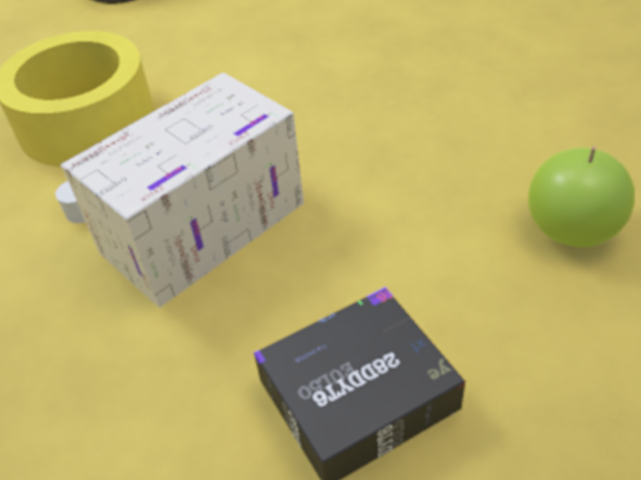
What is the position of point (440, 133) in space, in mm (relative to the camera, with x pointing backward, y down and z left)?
(-515, -77, -87)

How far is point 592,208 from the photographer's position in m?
0.39

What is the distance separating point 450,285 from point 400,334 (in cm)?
6.9

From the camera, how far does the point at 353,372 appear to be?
34.9 cm

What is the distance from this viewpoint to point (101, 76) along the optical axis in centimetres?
56.5

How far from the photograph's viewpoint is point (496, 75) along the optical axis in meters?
0.56

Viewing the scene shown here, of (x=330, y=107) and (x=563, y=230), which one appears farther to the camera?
(x=330, y=107)

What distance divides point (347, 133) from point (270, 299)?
160mm

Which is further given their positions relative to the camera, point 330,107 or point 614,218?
point 330,107

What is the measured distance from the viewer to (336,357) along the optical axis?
0.35 metres

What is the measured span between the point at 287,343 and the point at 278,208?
0.12m

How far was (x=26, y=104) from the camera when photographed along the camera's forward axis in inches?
19.28

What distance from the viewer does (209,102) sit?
0.43m

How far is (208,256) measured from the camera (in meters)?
0.43

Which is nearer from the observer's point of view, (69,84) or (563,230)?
(563,230)

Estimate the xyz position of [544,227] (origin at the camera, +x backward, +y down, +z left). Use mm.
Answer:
(-417, -7, -131)

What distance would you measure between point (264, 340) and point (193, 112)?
0.14 meters

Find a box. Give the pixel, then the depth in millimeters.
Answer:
(188,185), 386 millimeters
